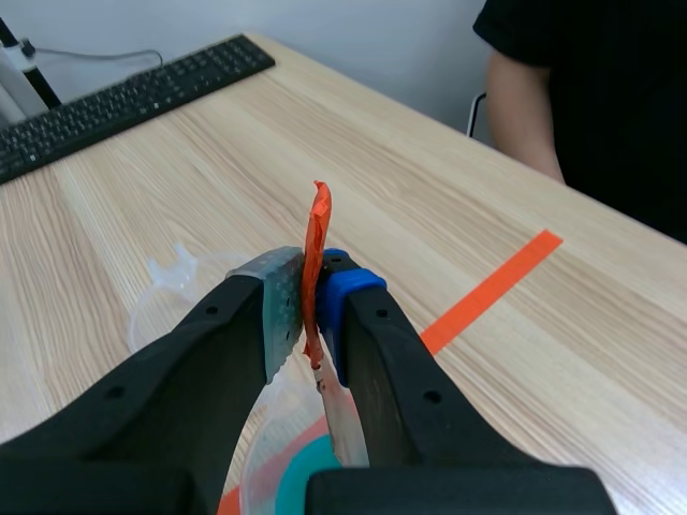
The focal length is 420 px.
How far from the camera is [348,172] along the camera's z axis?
470mm

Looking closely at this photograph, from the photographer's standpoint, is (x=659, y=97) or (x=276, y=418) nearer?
(x=276, y=418)

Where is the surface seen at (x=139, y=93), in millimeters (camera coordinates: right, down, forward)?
(-311, -238, 612)

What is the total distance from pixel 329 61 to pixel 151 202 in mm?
474

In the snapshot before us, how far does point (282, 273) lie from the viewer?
11.1cm

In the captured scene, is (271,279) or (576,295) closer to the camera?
(271,279)

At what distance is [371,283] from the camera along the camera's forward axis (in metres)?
0.103

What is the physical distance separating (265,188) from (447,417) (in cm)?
43.1

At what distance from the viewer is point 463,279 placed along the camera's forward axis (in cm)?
36.0

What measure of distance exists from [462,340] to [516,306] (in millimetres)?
56

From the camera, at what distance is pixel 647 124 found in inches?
18.16

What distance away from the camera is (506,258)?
369 millimetres

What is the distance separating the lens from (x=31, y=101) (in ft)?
2.873

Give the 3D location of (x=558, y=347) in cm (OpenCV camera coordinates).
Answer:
(15.5, 6.9, 31.1)

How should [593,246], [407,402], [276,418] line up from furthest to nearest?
[593,246] → [276,418] → [407,402]

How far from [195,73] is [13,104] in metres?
0.525

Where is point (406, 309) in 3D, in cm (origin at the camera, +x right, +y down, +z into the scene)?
(4.6, 4.5, 34.8)

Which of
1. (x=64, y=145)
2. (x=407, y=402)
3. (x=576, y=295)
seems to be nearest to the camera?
(x=407, y=402)

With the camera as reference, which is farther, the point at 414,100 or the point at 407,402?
the point at 414,100

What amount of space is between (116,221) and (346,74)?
1.735ft

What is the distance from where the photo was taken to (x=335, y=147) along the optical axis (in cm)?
50.1

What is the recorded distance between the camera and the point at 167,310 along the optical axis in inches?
14.76

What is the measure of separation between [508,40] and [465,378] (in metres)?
0.449
